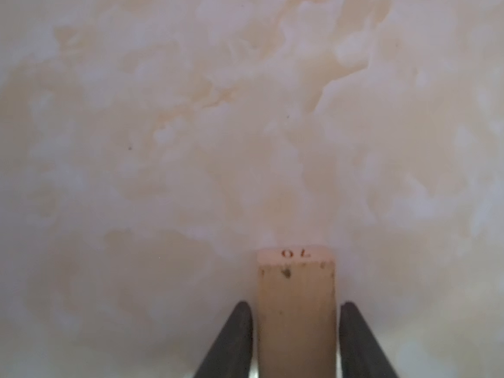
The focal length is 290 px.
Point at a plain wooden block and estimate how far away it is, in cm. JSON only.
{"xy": [297, 302], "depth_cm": 8.5}
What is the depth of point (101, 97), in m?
0.095
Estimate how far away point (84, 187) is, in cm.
9.5
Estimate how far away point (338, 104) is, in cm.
10.6
